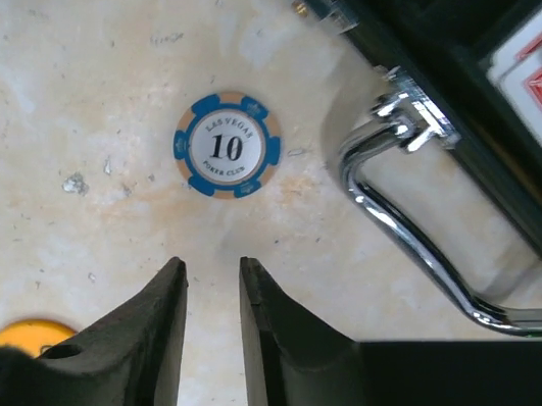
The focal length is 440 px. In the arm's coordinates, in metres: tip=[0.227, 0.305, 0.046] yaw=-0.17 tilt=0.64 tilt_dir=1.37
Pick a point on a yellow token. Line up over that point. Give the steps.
Yellow token: pixel (35, 334)
Spot straight below the gripper: (214, 238)
Error right in the image ≈ -0.075 m
Error up in the image ≈ -0.041 m
Image right, in the arm's axes = (cos(yaw), sin(yaw)) = (cos(-0.17), sin(-0.17)) = (0.986, -0.169)
Image up, in the arm's axes = (-sin(yaw), cos(yaw)) = (0.169, 0.986)
Move = error right * image right + error up * image up = -0.075 * (0.986, -0.169) + (-0.041) * (0.169, 0.986) = (-0.081, -0.028) m
New position = tip + move = (0.227, 0.305) + (-0.081, -0.028) = (0.146, 0.277) m
Length of the move = sqrt((-0.081)^2 + (-0.028)^2) = 0.086 m
Lined up to begin with (within 0.02 m)? 0.086 >= 0.02, so no
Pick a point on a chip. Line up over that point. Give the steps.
Chip: pixel (227, 135)
Spot straight below the gripper: (214, 238)
Error right in the image ≈ 0.005 m
Error up in the image ≈ 0.041 m
Image right, in the arm's axes = (cos(yaw), sin(yaw)) = (cos(-0.17), sin(-0.17)) = (0.986, -0.169)
Image up, in the arm's axes = (-sin(yaw), cos(yaw)) = (0.169, 0.986)
Move = error right * image right + error up * image up = 0.005 * (0.986, -0.169) + 0.041 * (0.169, 0.986) = (0.012, 0.040) m
New position = tip + move = (0.227, 0.305) + (0.012, 0.040) = (0.239, 0.345) m
Length of the move = sqrt(0.012^2 + 0.040^2) = 0.042 m
Lined up to begin with (within 0.02 m)? 0.042 >= 0.02, so no
